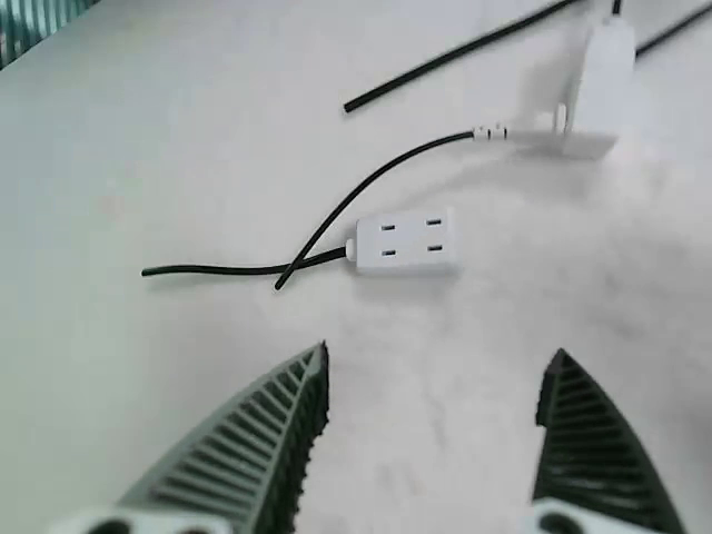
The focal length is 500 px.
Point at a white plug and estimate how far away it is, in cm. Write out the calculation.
Pixel: (404, 241)
Opposite edges: (346, 248), (455, 239)
Size in pixels = sqrt((455 - 346)^2 + (248 - 239)^2) = 109 px
Real size ≈ 5.1 cm
Depth = focal length * real size / size in pixels = 500 * 5.1 / 109 = 23.4 cm
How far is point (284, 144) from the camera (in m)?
0.252
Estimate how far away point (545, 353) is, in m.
0.204
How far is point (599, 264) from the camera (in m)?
0.202
